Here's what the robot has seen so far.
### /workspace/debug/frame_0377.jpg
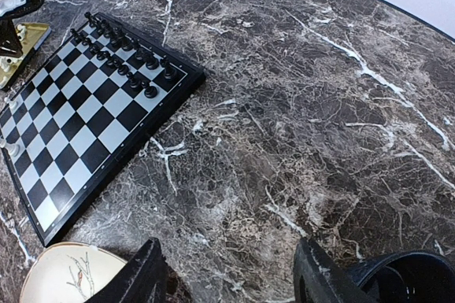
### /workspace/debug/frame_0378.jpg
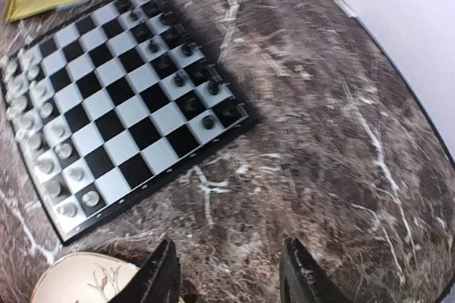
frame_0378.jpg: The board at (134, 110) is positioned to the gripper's left.
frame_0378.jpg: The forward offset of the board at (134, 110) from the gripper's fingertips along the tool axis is 22 cm.
